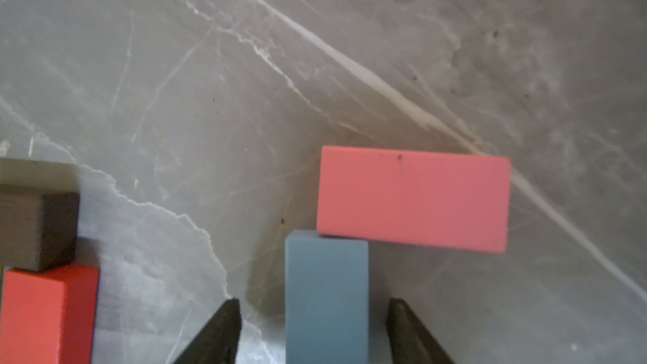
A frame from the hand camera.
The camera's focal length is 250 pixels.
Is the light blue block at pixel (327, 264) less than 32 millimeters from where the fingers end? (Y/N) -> Y
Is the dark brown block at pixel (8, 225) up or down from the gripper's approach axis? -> up
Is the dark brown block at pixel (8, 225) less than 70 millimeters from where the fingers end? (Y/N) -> N
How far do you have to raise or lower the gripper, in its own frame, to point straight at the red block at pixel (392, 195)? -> up 43 millimeters
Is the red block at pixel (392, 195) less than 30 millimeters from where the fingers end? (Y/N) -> N
